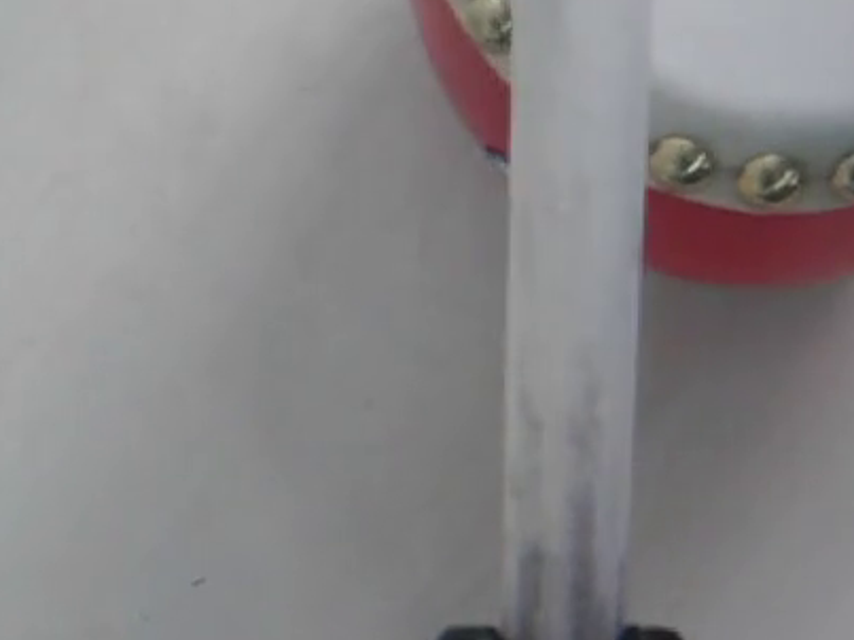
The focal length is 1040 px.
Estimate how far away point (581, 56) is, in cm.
11.3
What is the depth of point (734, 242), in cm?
18.4
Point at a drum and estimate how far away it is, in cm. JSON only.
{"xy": [848, 109], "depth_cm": 15.4}
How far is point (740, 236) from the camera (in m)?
0.181
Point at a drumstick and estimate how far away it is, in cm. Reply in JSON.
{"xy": [579, 18], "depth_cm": 11.3}
